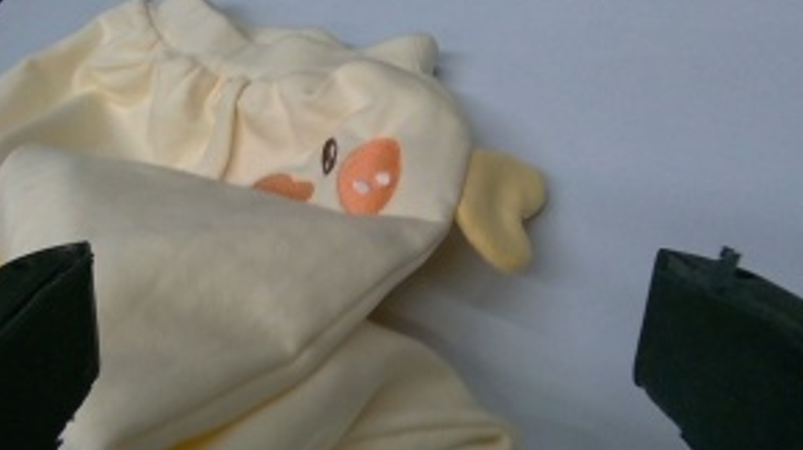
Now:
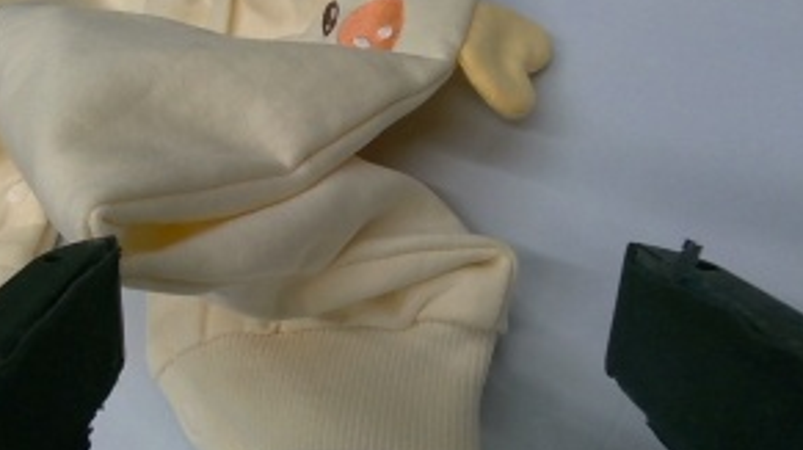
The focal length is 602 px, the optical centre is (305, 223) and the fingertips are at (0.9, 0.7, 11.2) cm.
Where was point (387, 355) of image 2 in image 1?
out of view
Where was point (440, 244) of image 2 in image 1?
[442, 422]
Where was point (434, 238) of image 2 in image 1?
[437, 416]
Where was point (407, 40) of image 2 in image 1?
[404, 195]
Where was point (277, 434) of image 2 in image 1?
out of view
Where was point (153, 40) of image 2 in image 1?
[158, 215]
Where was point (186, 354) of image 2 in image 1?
out of view
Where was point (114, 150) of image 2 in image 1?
[123, 364]
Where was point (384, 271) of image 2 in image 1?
out of view
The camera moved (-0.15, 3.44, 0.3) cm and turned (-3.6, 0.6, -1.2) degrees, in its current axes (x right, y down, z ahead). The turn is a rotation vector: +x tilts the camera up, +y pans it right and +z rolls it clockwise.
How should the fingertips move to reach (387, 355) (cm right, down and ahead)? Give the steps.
Same point in image 1: out of view, so can't triangulate
Depth ≈ 14.7 cm
Right of the camera = (x − centre x) × depth ÷ focal length = (387 − 305) × 14.7 ÷ 602 = 2.0 cm
Down from the camera = (y − centre y) × depth ÷ focal length = (355 − 223) × 14.7 ÷ 602 = 3.2 cm
Offset = (right, down, depth) − fingertips = (2.0, 3.2, 14.7) − (0.9, 0.7, 11.2) = (1.1, 2.5, 3.5) cm
Between the fingers? no
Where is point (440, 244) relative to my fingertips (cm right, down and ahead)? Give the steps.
Same point in image 1: (442, 422)
Lens distortion: small
With the camera's turn undone = (442, 422) rotated by (3.6, -0.6, 1.2) degrees = (429, 383)
Disparity in y = 383 − 244 = 139 px
Pixels from centre = 383 − 223 = 160 px
Depth = (focal length × move down − pixels from centre × move ahead) ÷ disparity = (602 × 3.44 − 160 × 0.3) ÷ 139 = (2070.88 − 48) ÷ 139 = 2022.88 ÷ 139 = 14.6 cm
Right of the camera = (x − centre x) × depth ÷ focal length = (440 − 305) × 14.6 ÷ 602 = 3.3 cm
Down from the camera = (y − centre y) × depth ÷ focal length = (244 − 223) × 14.6 ÷ 602 = 0.5 cm
Offset = (right, down, depth) − fingertips = (3.3, 0.5, 14.6) − (0.9, 0.7, 11.2) = (2.4, -0.2, 3.4) cm
Between the fingers? no
